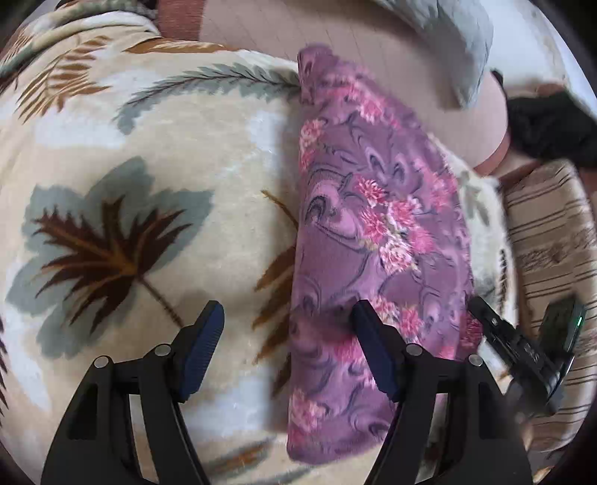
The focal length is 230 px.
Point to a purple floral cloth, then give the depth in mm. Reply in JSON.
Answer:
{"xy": [373, 223], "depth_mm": 126}

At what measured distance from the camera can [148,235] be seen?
0.12m

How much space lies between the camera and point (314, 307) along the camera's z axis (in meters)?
0.11

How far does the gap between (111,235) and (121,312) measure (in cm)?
4.7

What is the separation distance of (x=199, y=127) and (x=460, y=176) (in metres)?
0.40

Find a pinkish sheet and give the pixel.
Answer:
(298, 33)

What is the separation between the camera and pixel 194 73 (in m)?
0.16

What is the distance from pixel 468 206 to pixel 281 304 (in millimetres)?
325

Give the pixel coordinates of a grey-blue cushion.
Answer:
[447, 37]

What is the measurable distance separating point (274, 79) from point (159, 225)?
0.18m

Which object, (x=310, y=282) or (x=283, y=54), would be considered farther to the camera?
(x=283, y=54)

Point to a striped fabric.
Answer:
(552, 232)

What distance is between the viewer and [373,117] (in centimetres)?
14.9

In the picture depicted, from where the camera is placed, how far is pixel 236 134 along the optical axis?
157 millimetres

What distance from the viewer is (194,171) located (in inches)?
5.46

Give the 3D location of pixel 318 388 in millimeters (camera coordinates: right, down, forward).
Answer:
(15, 73, 100)

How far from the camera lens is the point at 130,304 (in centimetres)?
10.5

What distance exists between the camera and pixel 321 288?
11.0 centimetres

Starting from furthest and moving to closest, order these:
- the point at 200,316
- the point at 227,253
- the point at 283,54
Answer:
the point at 283,54 > the point at 227,253 > the point at 200,316

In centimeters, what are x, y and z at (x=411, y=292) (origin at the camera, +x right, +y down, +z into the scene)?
(7.8, 3.0, 12.9)
